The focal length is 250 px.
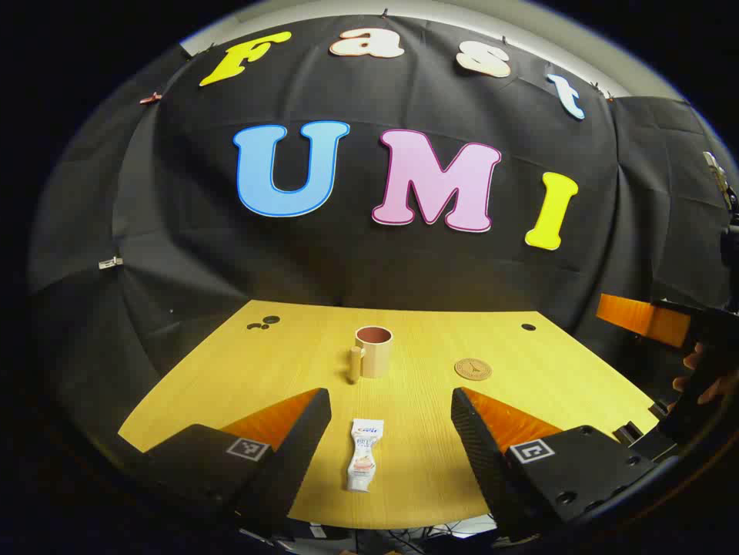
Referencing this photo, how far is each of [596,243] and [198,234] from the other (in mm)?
1446

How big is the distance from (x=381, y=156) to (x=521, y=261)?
0.585m

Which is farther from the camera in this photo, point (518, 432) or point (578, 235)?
point (578, 235)

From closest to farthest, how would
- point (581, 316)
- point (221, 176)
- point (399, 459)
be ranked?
point (399, 459) < point (221, 176) < point (581, 316)

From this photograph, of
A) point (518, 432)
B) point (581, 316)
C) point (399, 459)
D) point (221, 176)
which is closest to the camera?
point (518, 432)

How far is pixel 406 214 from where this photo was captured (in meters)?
0.659

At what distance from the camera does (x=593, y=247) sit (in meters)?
0.661

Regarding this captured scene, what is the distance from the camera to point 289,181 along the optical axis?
24.05 inches

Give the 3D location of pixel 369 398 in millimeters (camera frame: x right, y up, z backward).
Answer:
(-4, -259, -418)

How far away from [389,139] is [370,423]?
72.6 centimetres

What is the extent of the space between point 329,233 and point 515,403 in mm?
674

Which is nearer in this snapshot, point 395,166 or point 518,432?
point 518,432

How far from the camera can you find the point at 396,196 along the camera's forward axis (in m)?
0.636

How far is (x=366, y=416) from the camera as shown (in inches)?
14.57

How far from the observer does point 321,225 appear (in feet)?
2.226

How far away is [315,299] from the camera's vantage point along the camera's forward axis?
799 millimetres

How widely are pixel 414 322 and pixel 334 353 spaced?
288 millimetres

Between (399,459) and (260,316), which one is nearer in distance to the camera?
(399,459)

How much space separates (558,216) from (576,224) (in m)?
0.102

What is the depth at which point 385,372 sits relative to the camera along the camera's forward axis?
49.3cm

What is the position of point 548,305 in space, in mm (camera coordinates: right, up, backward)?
(701, -123, -781)

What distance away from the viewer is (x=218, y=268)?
0.716m

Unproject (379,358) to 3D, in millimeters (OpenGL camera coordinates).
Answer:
(17, -184, -469)
